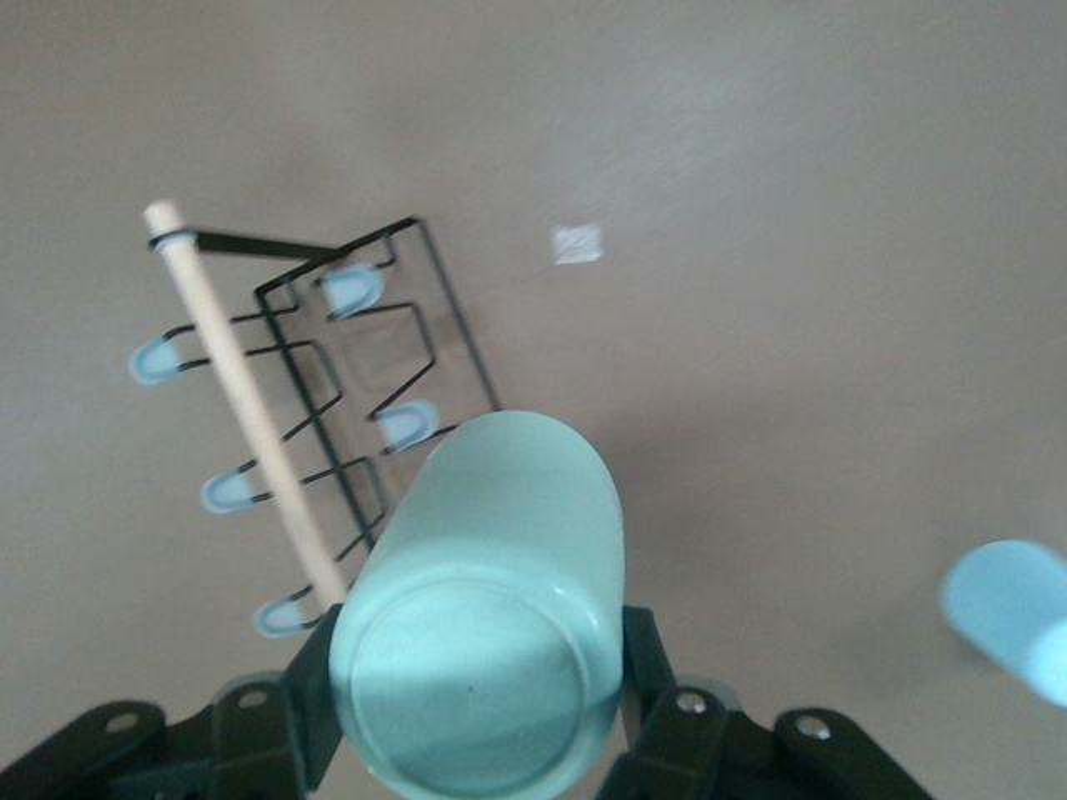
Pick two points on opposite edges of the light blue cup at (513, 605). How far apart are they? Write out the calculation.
Physical size ≈ 5.3 cm
Endpoints: (348, 603), (621, 607)
Size in the image = √((621 − 348)² + (607 − 603)²) = 273 px
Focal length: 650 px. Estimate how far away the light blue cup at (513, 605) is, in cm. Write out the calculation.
Distance = focal length × physical size ÷ size in the image = 650 × 5.3 ÷ 273 = 12.6 cm
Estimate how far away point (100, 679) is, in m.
0.54
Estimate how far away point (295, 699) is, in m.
0.12
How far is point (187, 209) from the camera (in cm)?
45.3
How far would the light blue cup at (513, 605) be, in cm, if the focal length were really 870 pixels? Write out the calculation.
Distance = focal length × physical size ÷ size in the image = 870 × 5.3 ÷ 273 = 16.9 cm
